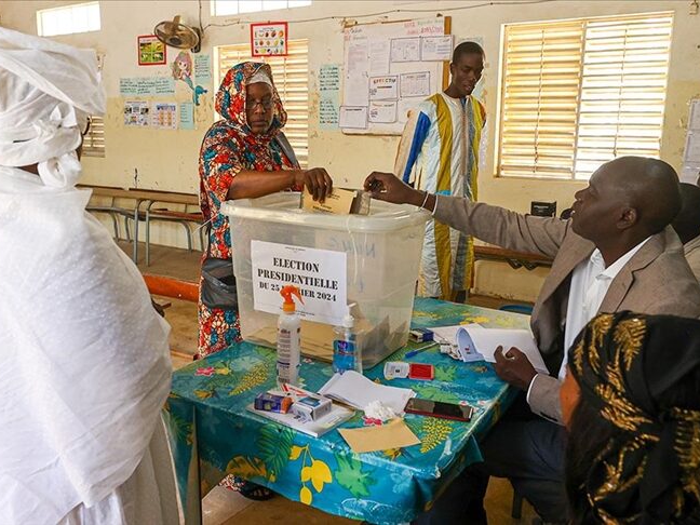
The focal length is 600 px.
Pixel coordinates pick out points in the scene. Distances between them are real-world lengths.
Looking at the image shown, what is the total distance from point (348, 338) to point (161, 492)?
598 millimetres

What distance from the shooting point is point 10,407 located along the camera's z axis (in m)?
1.15

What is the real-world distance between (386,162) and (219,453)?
4.03 meters

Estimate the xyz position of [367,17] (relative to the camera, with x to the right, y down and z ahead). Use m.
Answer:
(0.15, -2.08, 5.08)

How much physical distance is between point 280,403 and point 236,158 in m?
1.00

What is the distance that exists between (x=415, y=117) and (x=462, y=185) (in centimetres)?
48

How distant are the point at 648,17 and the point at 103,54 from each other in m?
5.64

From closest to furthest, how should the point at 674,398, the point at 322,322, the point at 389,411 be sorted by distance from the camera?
the point at 674,398, the point at 389,411, the point at 322,322

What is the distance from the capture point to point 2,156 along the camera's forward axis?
3.71 feet

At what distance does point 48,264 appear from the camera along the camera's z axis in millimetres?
1096

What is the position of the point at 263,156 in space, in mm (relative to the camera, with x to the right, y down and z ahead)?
(-328, -402, 2261)

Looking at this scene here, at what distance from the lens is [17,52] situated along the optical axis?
1078 millimetres

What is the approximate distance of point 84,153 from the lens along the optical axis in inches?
289

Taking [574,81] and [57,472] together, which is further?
[574,81]

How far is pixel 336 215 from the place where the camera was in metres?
1.69

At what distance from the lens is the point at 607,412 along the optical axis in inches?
39.3

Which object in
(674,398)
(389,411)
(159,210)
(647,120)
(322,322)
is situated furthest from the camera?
(159,210)

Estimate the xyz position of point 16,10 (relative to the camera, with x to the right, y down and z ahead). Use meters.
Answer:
(-4.18, -3.17, 7.59)

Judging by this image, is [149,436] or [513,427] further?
[513,427]

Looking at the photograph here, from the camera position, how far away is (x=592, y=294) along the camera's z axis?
5.81ft

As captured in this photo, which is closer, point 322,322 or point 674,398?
point 674,398

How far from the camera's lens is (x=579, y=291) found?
1.90 meters

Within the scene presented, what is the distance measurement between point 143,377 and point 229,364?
57 centimetres
